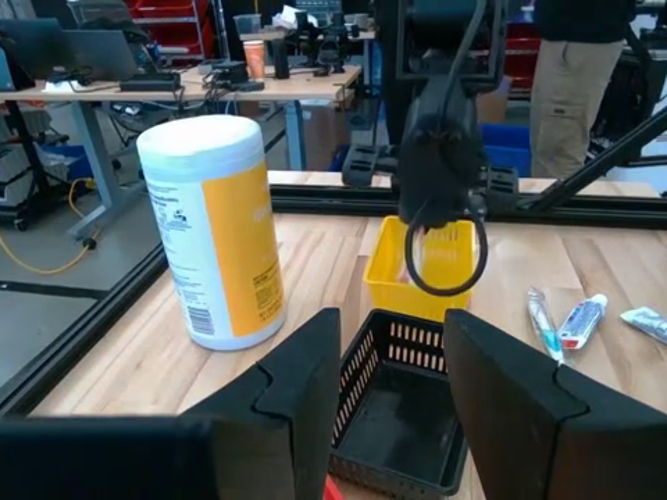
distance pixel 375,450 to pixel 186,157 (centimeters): 28
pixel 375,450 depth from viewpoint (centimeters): 35
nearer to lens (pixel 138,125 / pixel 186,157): pixel 186,157
